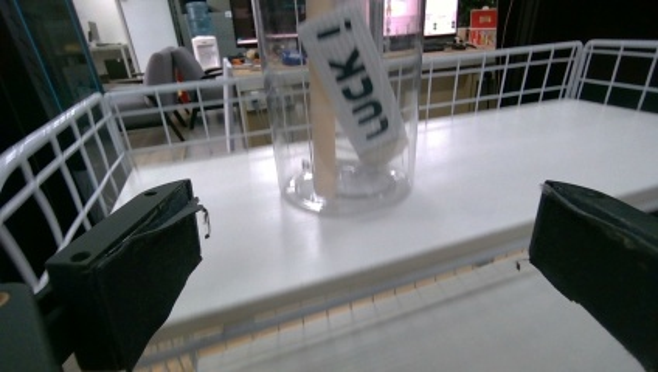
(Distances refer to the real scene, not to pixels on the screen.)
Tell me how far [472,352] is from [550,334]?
0.254 ft

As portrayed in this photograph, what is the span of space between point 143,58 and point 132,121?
7.596 ft

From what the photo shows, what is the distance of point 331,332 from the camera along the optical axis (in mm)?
328

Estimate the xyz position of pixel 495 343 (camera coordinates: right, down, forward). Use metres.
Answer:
(0.152, 0.144, 0.306)

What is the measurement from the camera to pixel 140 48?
454.7 centimetres

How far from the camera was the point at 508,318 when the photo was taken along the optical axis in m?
0.329

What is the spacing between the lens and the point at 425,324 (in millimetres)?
329

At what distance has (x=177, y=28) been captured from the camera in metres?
4.450

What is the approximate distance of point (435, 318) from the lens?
33.4 centimetres

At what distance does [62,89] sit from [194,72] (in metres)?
2.159

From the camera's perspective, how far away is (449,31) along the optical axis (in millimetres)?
2084

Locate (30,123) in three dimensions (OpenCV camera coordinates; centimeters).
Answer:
(-90.0, -19.0, 100.6)

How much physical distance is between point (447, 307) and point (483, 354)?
0.181 ft

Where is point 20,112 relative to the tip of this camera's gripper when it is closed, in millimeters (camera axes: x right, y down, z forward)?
(-921, -226, 876)

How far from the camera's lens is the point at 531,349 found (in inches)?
11.68

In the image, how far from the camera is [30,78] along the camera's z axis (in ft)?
3.225

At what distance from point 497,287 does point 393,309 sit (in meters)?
0.119

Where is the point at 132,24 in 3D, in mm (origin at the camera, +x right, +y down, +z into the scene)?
(-2602, -2152, 4423)

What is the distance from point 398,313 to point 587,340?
0.168m
